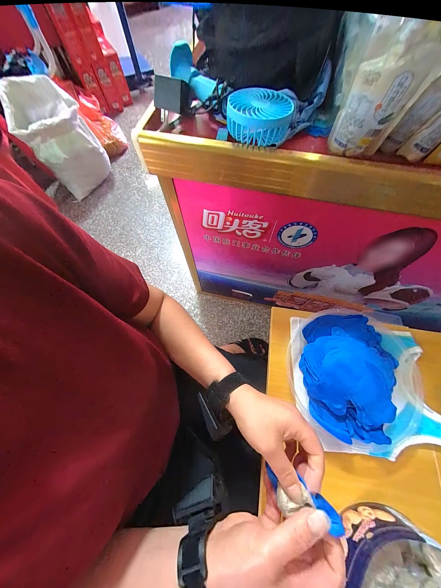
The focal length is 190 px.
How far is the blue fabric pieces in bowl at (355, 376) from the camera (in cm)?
37.1
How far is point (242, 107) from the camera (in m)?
0.307
